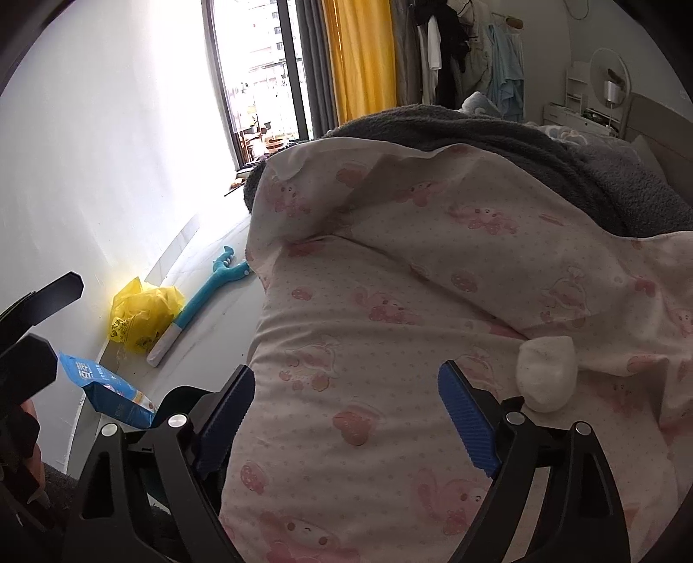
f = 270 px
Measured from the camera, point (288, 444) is 167 mm away.
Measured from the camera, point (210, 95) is 1414 mm away.
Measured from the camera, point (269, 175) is 305 mm away.
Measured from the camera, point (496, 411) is 75 mm away.
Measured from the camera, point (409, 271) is 301 mm away.
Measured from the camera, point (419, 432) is 163 mm away.
